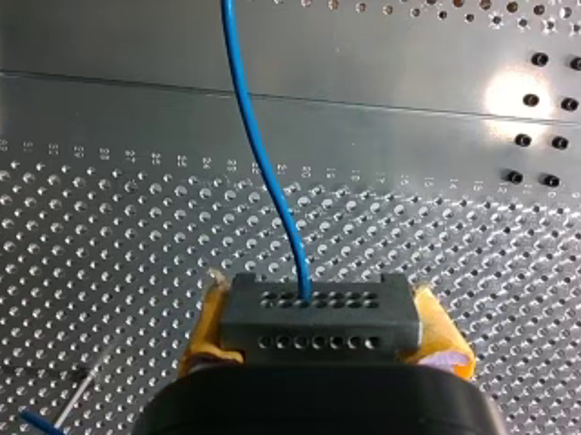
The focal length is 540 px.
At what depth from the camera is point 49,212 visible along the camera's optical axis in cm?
45.6

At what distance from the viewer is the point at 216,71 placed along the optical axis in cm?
41.9

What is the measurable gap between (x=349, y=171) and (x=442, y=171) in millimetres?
74

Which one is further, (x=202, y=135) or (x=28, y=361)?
(x=28, y=361)

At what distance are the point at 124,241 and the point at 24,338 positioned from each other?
0.132 m

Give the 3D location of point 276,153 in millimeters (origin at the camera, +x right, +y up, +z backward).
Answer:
(-11, 51, -435)

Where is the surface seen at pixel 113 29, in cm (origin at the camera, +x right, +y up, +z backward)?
(-13.0, 13.8, -41.4)

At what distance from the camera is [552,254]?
1.487 feet

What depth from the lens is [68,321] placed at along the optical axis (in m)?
0.483

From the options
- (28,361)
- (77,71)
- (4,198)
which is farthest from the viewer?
(28,361)

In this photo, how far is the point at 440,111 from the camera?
1.388 feet

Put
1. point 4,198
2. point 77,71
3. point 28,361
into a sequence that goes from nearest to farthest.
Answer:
point 77,71 < point 4,198 < point 28,361

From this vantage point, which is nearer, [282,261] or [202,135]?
[202,135]

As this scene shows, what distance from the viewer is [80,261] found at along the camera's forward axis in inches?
18.39

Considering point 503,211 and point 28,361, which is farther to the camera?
point 28,361

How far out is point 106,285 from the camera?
47.3 cm

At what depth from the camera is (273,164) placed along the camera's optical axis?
43.8 cm

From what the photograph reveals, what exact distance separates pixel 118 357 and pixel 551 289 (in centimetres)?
38.4

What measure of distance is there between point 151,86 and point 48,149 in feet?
0.320

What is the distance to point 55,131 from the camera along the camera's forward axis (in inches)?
17.18

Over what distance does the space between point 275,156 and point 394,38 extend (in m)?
0.126

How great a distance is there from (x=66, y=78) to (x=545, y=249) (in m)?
0.407

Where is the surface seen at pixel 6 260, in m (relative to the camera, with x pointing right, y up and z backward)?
(-0.238, -0.036, -0.468)
